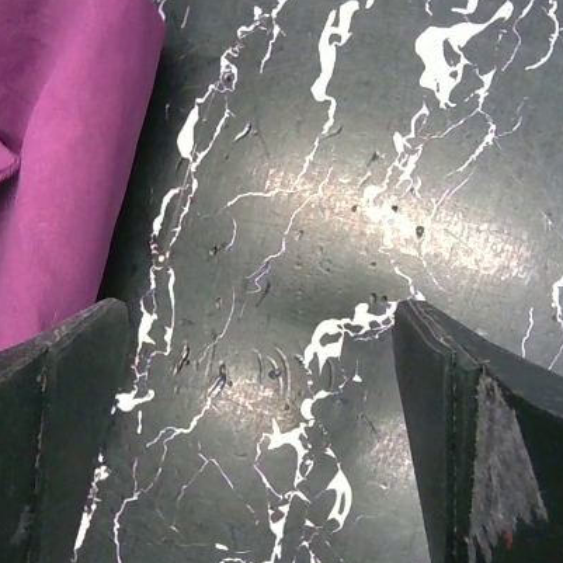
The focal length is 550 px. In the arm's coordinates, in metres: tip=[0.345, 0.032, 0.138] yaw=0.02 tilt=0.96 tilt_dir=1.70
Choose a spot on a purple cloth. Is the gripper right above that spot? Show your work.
Purple cloth: at (2, 27)
Spot straight below the gripper: (305, 298)
Error right in the picture ≈ -0.115 m
Error up in the picture ≈ 0.109 m
Picture right, in the arm's axes = (cos(yaw), sin(yaw)) = (cos(0.02), sin(0.02)) = (1.000, 0.020)
Picture up, in the arm's axes = (-sin(yaw), cos(yaw)) = (-0.020, 1.000)
Move = error right × picture right + error up × picture up = -0.115 × (1.000, 0.020) + 0.109 × (-0.020, 1.000) = (-0.117, 0.107) m
Goal = tip + move = (0.345, 0.032) + (-0.117, 0.107) = (0.228, 0.139) m
Distance to move = √((-0.117)² + 0.107²) = 0.159 m
Lined up (within 0.02 m)? 0.159 ≥ 0.02, so no
